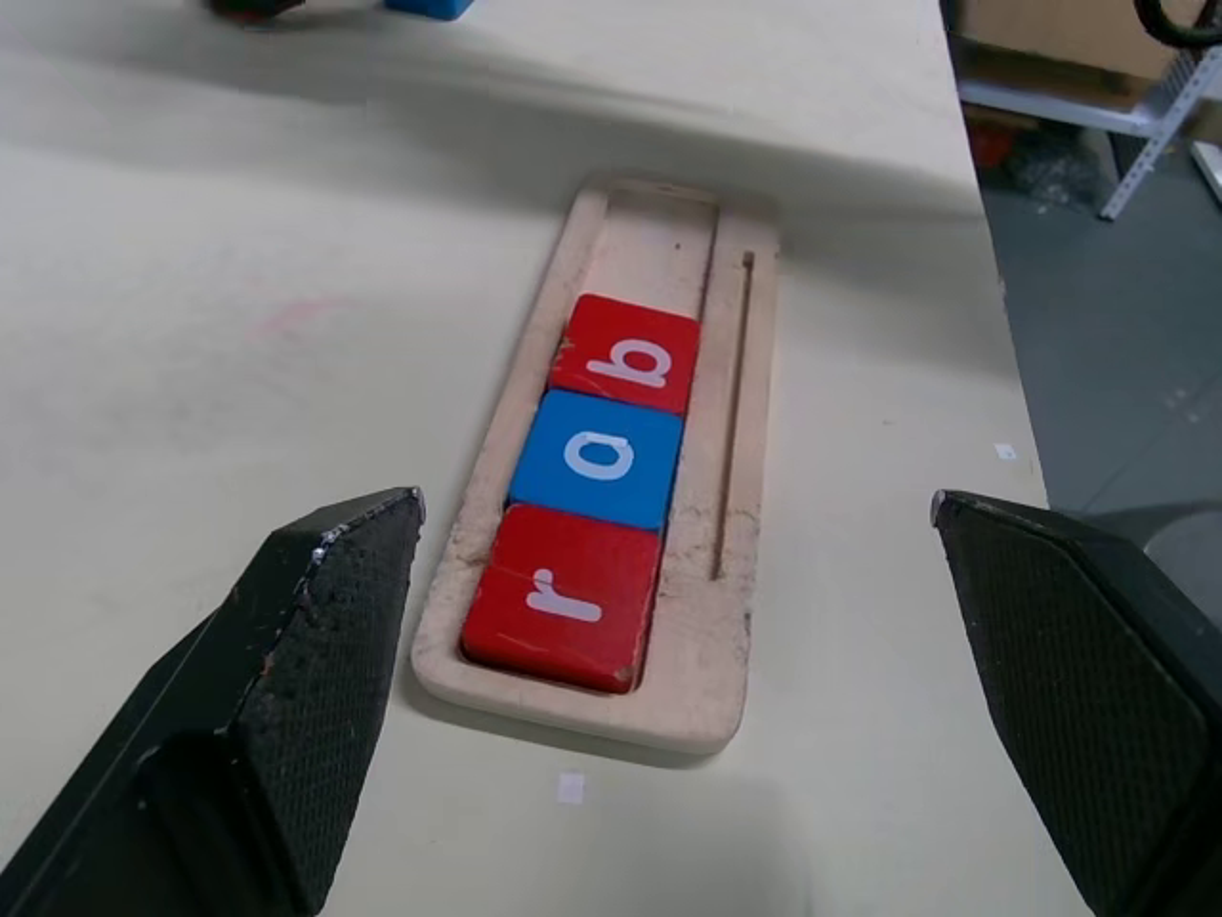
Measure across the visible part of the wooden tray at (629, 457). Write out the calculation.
Real size ~ 5.8 cm
Edge pixels: (490, 428), (761, 486)
Apparent size = sqrt((761 - 490)**2 + (486 - 428)**2) = 277 px
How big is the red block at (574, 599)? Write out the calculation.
Real size ~ 3.0 cm
Edge pixels: (482, 579), (647, 616)
Apparent size = sqrt((647 - 482)**2 + (616 - 579)**2) = 169 px
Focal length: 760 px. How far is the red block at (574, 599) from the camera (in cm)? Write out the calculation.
Depth = focal length * real size / apparent size = 760 * 3.0 / 169 = 13.5 cm
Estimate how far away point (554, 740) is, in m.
0.13
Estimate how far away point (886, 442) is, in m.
0.18
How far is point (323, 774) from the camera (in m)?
0.07
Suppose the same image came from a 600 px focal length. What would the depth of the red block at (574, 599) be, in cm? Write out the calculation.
Depth = focal length * real size / apparent size = 600 * 3.0 / 169 = 10.7 cm
